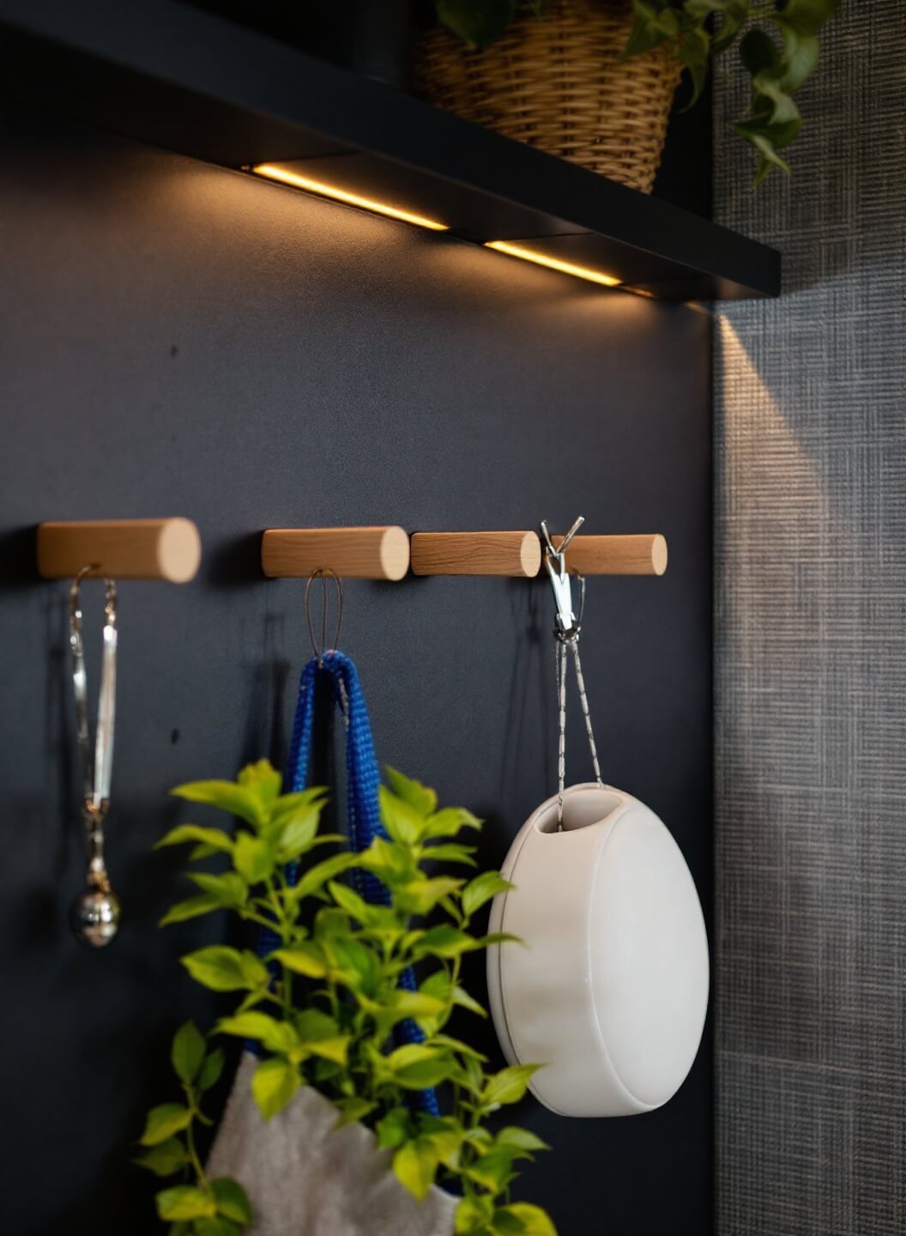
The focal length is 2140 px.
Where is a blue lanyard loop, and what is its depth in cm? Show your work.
Pixel: (358, 798)
Edges: (317, 657), (424, 1110)
Apparent size = sqrt((424 - 317)^2 + (1110 - 657)^2) = 465 px
True size: about 21.8 cm
Depth = focal length * true size / apparent size = 2140 * 21.8 / 465 = 100.3 cm
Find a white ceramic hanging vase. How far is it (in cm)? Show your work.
Pixel: (600, 955)
Edges: (589, 785), (607, 1114)
Apparent size = sqrt((607 - 589)^2 + (1114 - 785)^2) = 329 px
True size: about 17.3 cm
Depth = focal length * true size / apparent size = 2140 * 17.3 / 329 = 112.5 cm
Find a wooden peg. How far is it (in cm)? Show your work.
Pixel: (120, 549)
Edges: (39, 548), (201, 549)
Apparent size = sqrt((201 - 39)^2 + (549 - 548)^2) = 162 px
True size: about 6.5 cm
Depth = focal length * true size / apparent size = 2140 * 6.5 / 162 = 85.9 cm
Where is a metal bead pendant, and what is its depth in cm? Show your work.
Pixel: (97, 893)
Edges: (95, 811), (95, 947)
Apparent size = 947 - 811 = 136 px
True size: about 5.7 cm
Depth = focal length * true size / apparent size = 2140 * 5.7 / 136 = 89.7 cm
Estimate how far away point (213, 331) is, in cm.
98.7
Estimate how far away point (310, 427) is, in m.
1.04
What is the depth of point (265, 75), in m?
0.88
